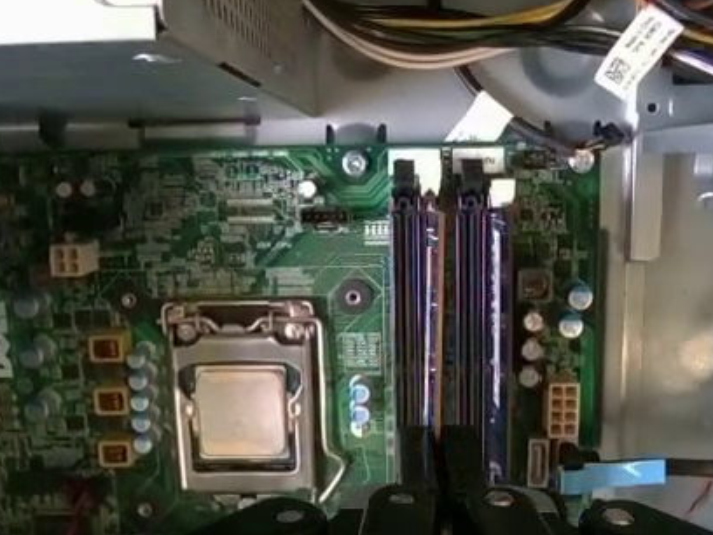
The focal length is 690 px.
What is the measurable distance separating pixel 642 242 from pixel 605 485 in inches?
3.14

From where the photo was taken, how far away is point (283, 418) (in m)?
0.23

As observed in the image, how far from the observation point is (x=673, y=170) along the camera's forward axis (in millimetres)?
231

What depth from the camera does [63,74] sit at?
4.39 inches

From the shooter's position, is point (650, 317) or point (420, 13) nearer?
point (420, 13)

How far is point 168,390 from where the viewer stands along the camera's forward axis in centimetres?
23.3

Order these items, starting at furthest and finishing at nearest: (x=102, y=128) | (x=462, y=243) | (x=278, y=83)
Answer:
1. (x=102, y=128)
2. (x=462, y=243)
3. (x=278, y=83)

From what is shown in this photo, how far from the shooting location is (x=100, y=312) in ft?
0.77

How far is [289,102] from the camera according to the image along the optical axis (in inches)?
6.92

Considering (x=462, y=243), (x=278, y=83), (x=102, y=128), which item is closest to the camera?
(x=278, y=83)

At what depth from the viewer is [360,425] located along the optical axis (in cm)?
23.5

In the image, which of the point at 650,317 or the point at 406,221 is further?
the point at 650,317

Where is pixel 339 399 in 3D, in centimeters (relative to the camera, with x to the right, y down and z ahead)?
(-0.5, 4.5, 23.4)

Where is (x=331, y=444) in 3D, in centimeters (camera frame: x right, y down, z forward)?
(-0.8, 6.0, 23.5)

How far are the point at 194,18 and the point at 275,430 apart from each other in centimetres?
16.6

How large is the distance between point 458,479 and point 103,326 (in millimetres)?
147

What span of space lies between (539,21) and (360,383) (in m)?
0.13

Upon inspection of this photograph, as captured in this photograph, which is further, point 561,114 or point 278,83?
point 561,114

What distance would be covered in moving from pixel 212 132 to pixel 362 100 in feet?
0.16

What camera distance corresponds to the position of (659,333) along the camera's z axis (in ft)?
0.79

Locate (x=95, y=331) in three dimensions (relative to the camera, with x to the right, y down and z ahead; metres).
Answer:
(-0.086, 0.021, 0.230)

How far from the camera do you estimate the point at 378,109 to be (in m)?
0.23

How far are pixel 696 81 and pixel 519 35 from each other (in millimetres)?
59
